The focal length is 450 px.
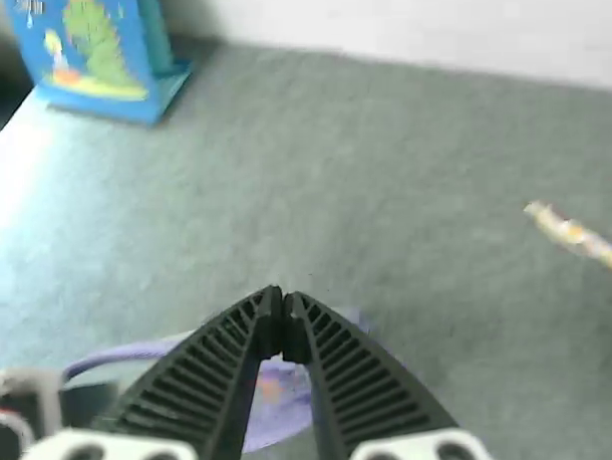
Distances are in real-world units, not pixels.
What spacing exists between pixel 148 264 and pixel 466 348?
0.962ft

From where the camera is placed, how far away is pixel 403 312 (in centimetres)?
35.3

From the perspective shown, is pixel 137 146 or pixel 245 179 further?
pixel 137 146

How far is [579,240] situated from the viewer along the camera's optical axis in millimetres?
337

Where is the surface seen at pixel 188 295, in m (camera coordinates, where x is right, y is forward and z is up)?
(-0.106, 0.412, -0.059)

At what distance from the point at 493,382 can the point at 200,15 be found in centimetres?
46.9

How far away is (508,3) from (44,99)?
54.9 centimetres

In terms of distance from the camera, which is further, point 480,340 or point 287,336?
point 480,340

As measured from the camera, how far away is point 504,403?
1.009 ft

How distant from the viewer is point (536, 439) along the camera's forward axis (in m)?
0.294

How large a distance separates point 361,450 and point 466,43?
0.417 metres

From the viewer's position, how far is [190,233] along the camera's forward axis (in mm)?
441

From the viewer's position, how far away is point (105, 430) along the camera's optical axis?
0.080m

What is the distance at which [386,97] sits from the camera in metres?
0.447

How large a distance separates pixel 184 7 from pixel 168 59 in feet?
0.203

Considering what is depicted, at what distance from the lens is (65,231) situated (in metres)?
0.485

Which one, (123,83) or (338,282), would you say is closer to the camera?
(338,282)

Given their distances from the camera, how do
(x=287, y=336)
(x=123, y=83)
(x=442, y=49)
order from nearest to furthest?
(x=287, y=336), (x=442, y=49), (x=123, y=83)

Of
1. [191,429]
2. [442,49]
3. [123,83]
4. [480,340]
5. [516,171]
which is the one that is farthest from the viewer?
[123,83]

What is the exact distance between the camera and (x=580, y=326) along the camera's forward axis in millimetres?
315

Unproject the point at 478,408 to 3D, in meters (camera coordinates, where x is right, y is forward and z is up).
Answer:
(0.119, 0.311, -0.123)

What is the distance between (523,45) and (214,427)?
1.373ft

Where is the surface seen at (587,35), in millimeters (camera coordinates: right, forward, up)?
(228, 359, 157)
